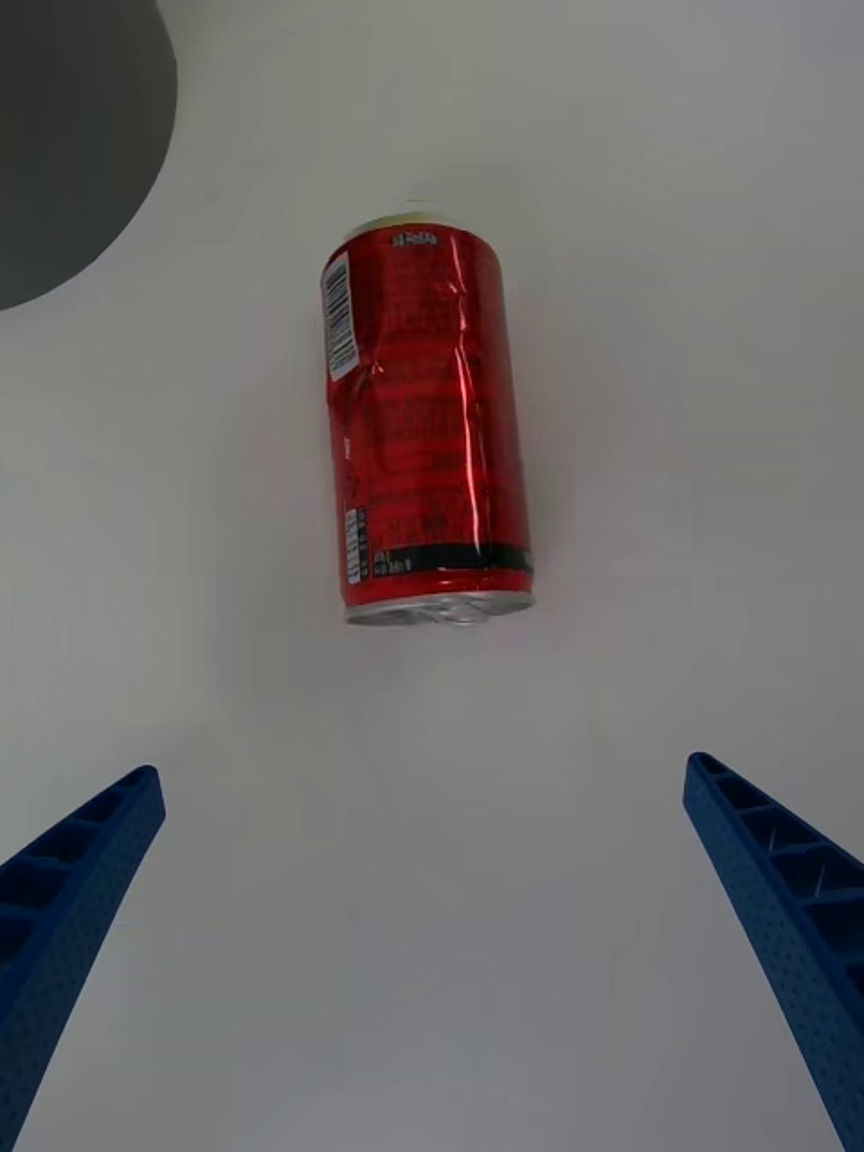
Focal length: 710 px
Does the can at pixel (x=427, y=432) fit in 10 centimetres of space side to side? yes
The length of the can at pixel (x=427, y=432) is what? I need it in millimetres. 111 millimetres
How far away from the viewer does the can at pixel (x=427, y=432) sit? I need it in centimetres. 17.7 centimetres
